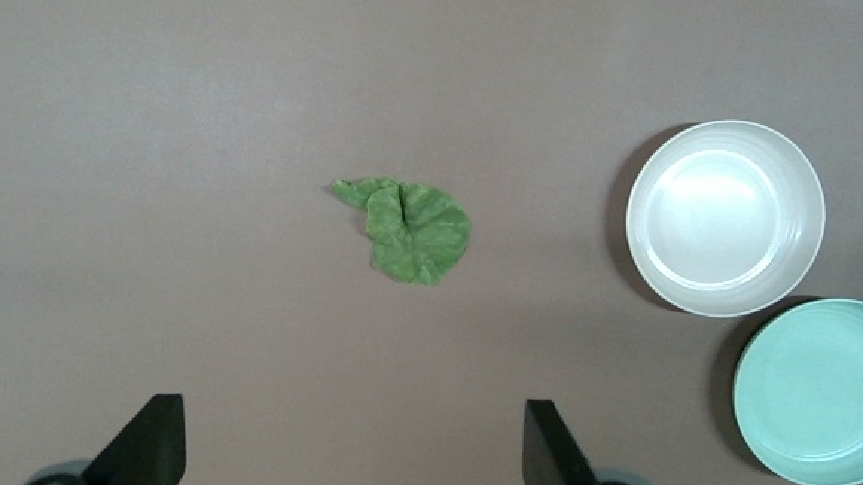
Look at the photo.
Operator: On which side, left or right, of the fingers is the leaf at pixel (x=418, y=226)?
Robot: Pretty sure it's right.
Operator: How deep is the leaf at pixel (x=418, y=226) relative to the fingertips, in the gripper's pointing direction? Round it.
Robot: Estimated 17 in.
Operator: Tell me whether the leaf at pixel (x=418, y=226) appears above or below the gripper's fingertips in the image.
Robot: In the image, the leaf at pixel (x=418, y=226) is above the gripper's fingertips.
